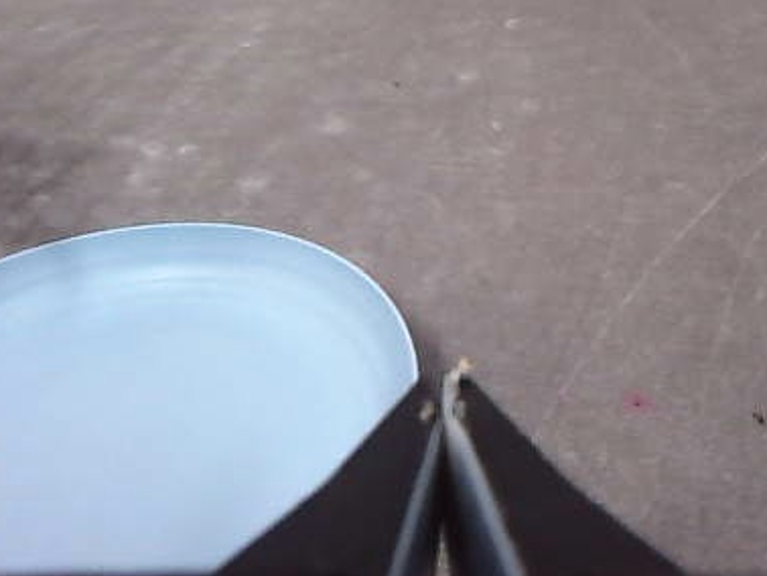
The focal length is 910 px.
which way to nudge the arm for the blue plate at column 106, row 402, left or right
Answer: left
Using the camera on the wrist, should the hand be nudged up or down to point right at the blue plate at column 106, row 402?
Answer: down
